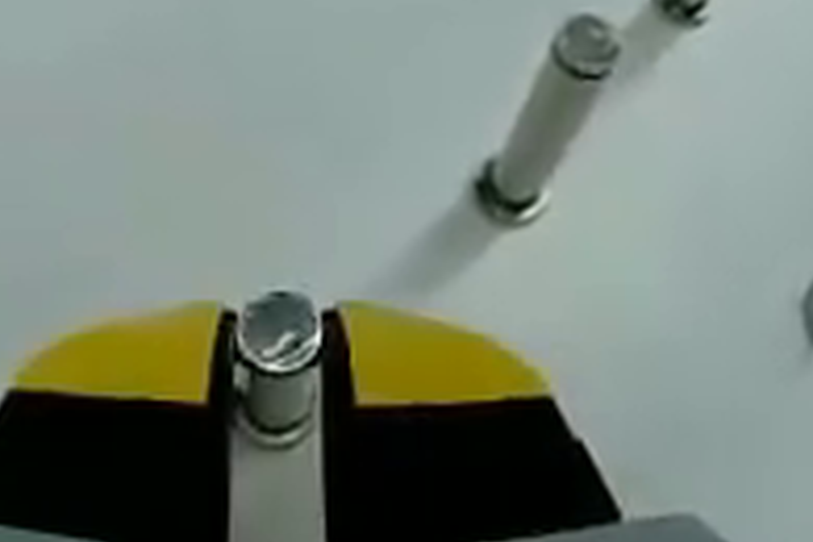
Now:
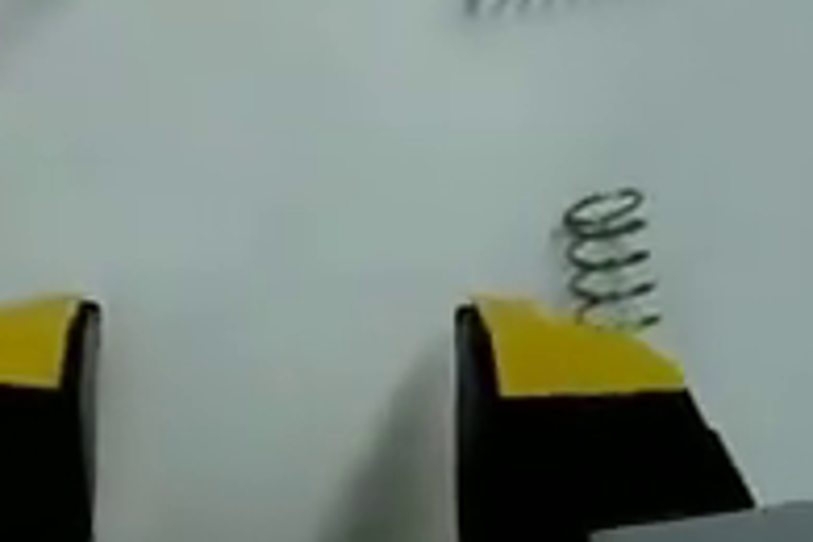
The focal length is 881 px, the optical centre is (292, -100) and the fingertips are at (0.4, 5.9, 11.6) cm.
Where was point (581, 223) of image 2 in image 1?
out of view
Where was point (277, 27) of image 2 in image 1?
[643, 355]
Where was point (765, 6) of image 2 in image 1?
out of view
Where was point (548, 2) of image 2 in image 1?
out of view
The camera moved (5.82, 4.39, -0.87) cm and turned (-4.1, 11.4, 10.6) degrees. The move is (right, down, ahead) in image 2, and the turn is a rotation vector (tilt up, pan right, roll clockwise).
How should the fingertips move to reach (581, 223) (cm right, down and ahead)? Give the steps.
In image 1: out of view, so can't triangulate
Depth by eye ~ 15.4 cm
Right of the camera ~ 5.5 cm
Down from the camera ~ 6.2 cm
Offset = (right, down, depth) - fingertips = (5.5, 6.2, 15.4) - (0.4, 5.9, 11.6) = (5.1, 0.3, 3.8) cm
Between the fingers? no
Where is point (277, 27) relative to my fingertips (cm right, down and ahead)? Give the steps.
In image 1: (643, 355)
Lens distortion: too large to triangulate
Depth by eye ~ 18.2 cm
Right of the camera = (x - centre x) * depth / focal length = (277 - 292) * 18.2 / 881 = -0.3 cm
Down from the camera = (y - centre y) * depth / focal length = (27 - (-100)) * 18.2 / 881 = 2.6 cm
Offset = (right, down, depth) - fingertips = (-0.3, 2.6, 18.2) - (0.4, 5.9, 11.6) = (-0.7, -3.3, 6.6) cm
Between the fingers? no
